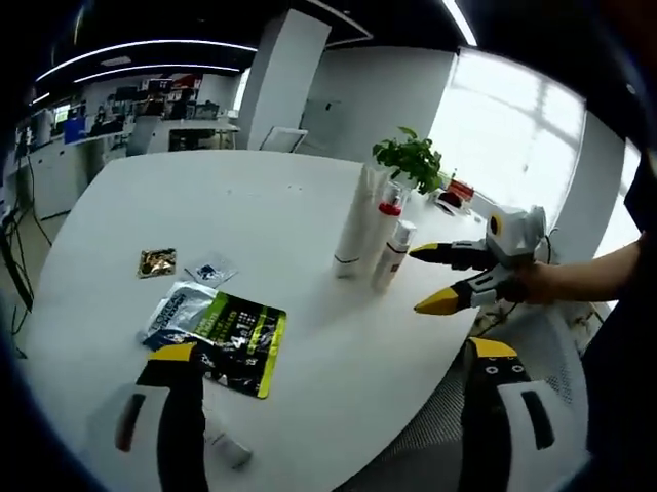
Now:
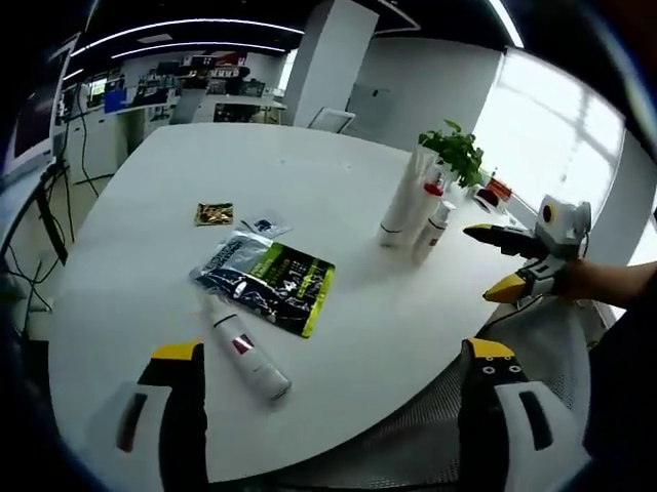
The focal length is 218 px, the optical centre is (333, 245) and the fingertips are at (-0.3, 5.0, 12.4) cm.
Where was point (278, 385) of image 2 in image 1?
[239, 457]
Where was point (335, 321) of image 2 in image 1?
[293, 373]
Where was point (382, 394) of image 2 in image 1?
[355, 445]
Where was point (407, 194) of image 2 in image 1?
[360, 217]
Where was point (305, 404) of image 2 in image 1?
[271, 470]
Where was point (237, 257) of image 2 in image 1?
[181, 314]
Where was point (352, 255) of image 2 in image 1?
[306, 295]
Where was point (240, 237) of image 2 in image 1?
[183, 289]
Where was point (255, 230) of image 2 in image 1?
[198, 278]
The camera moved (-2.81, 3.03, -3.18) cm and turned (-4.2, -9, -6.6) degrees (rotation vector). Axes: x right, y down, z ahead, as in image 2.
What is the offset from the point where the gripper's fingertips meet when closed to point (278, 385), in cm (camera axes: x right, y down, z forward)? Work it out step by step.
Match in image 1: (239, 457)
Lens distortion: too large to triangulate
Depth by eye: about 14.5 cm
Right of the camera: about -4.4 cm
Down from the camera: about 11.4 cm
From the fingertips = (right, down, depth) - fingertips = (-4.4, 11.4, 14.5) - (-0.3, 5.0, 12.4) = (-4.1, 6.4, 2.1) cm
Would the fingertips close on that exact spot? no
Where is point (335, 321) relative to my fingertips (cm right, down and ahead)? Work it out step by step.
Match in image 1: (293, 373)
Lens distortion: too large to triangulate
Depth by eye: about 24.2 cm
Right of the camera: about 0.2 cm
Down from the camera: about 8.8 cm
From the fingertips = (right, down, depth) - fingertips = (0.2, 8.8, 24.2) - (-0.3, 5.0, 12.4) = (0.5, 3.8, 11.8) cm
Would the fingertips close on that exact spot? no
